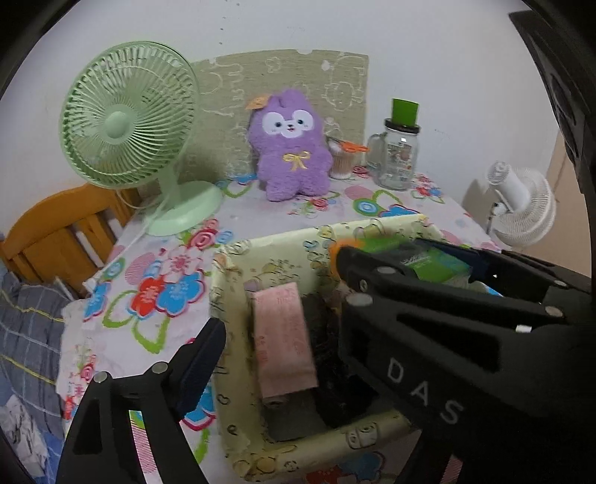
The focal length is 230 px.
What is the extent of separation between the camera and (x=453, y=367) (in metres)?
0.031

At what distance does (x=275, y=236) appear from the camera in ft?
0.583

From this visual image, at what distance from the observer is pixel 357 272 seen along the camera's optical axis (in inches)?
3.88

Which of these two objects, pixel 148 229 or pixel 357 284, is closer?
pixel 357 284

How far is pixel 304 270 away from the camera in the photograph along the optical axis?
201mm

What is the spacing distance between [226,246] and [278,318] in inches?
2.70

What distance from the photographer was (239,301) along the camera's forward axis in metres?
0.179

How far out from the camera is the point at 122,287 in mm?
267

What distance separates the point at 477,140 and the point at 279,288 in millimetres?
773

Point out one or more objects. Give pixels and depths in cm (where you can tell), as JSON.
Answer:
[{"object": "pink tissue pack", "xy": [284, 339], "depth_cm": 15.7}, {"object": "wooden chair", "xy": [56, 231]}, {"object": "purple plush toy", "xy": [291, 148], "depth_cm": 35.7}, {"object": "green desk fan", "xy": [128, 123], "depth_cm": 17.7}, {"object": "cream cartoon-print fabric box", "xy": [231, 376], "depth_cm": 11.1}]

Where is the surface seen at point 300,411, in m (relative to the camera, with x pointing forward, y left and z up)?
(0.163, 0.000, -0.127)

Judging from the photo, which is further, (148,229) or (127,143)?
(148,229)

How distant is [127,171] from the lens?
0.226 metres

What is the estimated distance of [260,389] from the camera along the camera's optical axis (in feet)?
0.487

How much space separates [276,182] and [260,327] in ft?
0.927

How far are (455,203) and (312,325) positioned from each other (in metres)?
0.441

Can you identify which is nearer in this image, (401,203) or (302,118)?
(302,118)

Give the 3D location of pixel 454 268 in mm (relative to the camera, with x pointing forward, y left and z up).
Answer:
(100, -80, -4)
